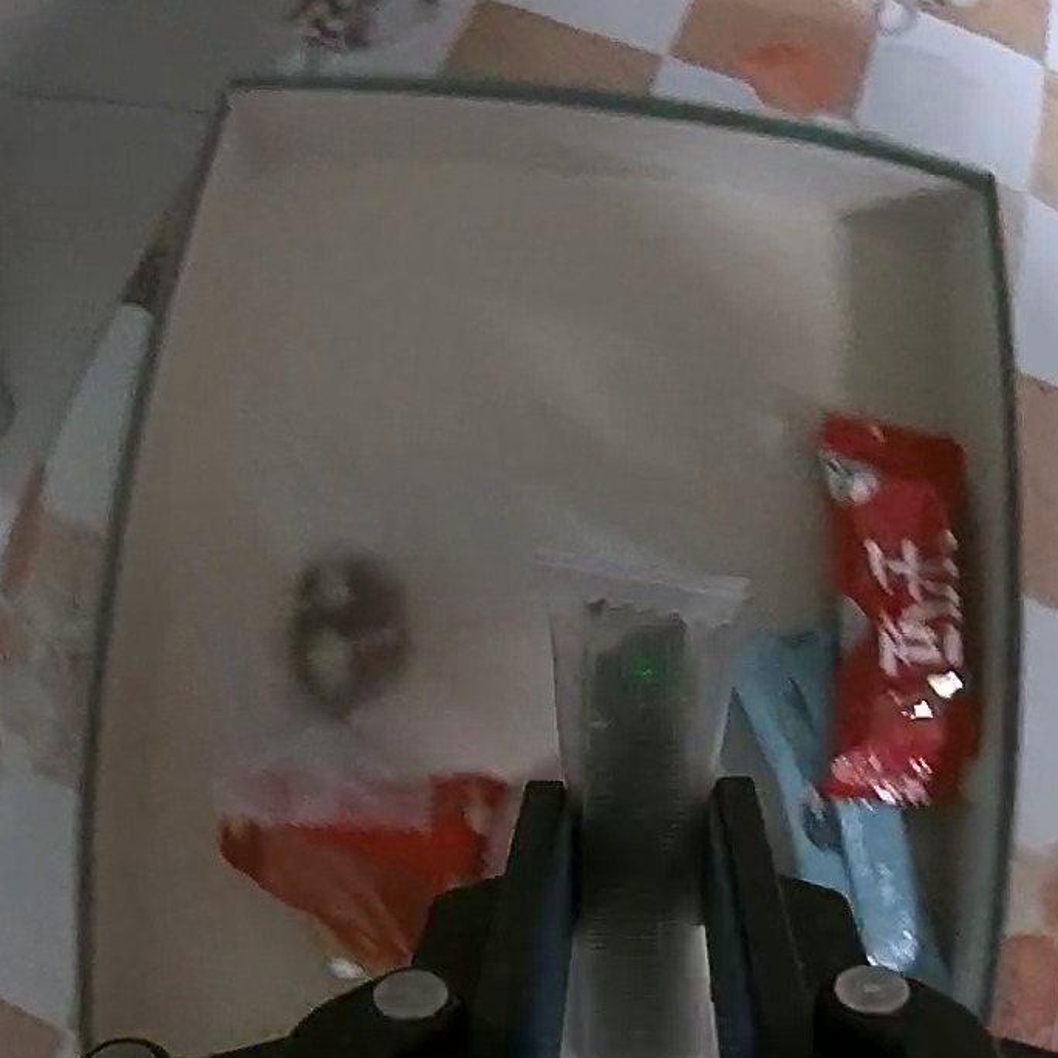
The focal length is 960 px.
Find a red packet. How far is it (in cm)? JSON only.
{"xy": [894, 653], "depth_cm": 22.1}
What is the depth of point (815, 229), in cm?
25.9
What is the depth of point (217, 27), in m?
0.851
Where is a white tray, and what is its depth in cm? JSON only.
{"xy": [500, 291], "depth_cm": 24.4}
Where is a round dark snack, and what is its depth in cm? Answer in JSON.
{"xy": [337, 631], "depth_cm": 22.6}
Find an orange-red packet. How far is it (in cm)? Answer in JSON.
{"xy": [364, 854], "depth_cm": 19.2}
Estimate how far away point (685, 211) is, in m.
0.255
